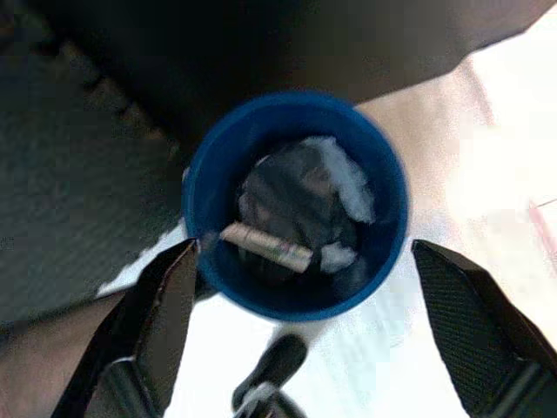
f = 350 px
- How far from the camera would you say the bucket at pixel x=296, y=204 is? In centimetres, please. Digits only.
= 53.7
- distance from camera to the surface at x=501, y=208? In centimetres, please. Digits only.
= 64.3
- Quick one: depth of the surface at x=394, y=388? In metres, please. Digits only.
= 0.615
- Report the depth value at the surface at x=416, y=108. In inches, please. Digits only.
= 26.6
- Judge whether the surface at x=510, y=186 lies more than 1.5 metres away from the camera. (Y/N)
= N
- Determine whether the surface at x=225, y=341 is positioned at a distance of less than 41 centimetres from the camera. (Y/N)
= N
